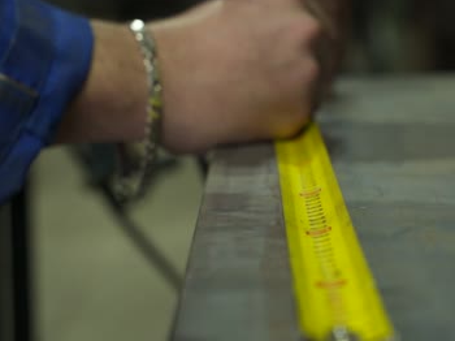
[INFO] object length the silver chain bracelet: 0.08 m
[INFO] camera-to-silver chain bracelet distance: 0.45 m
